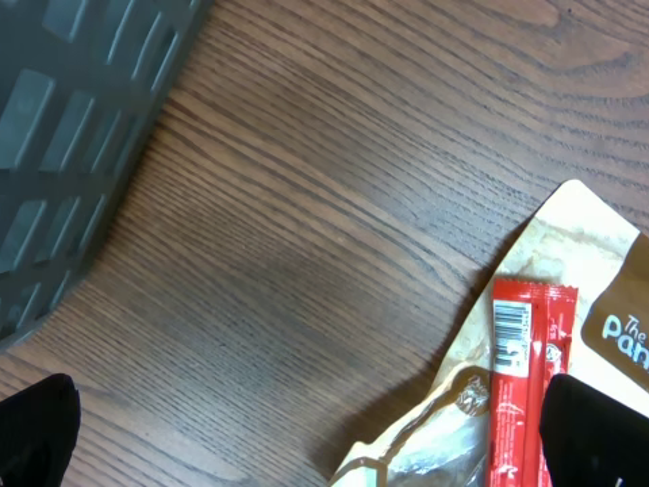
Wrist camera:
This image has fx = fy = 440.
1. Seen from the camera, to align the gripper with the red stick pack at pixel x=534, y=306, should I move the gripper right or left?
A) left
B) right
B) right
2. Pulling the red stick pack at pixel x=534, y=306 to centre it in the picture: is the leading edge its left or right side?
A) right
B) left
B) left
